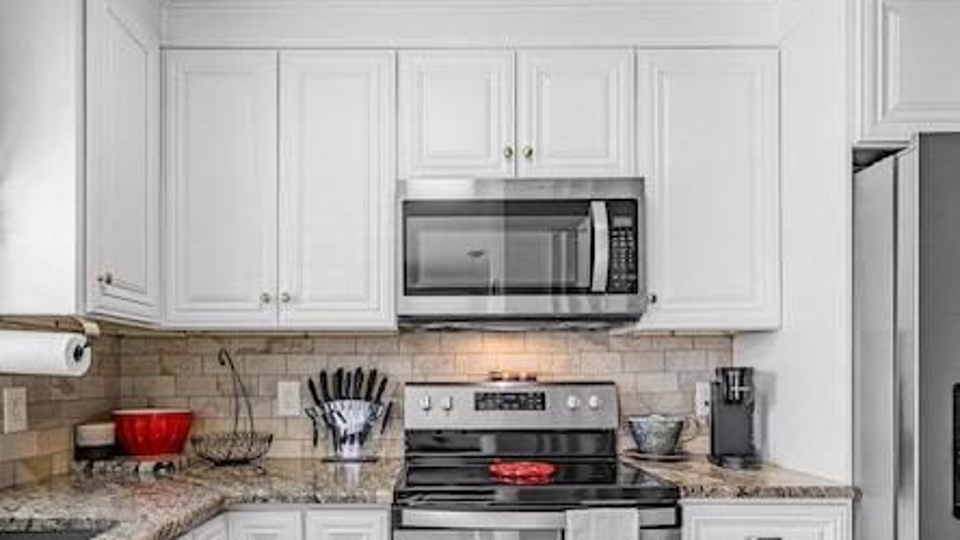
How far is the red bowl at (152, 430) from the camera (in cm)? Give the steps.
Edges: (115, 434), (190, 431)
Actual size ≈ 24.9 cm
Size in the image = √((190 - 115)² + (434 - 431)²) = 75 px
Focal length ≈ 830 px
Distance = focal length × actual size / size in the image = 830 × 24.9 / 75 = 275.6 cm
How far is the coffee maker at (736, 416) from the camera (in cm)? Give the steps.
Edges: (731, 366), (733, 467)
Actual size ≈ 32.6 cm
Size in the image = √((733 - 731)² + (467 - 366)²) = 101 px
Distance = focal length × actual size / size in the image = 830 × 32.6 / 101 = 267.9 cm
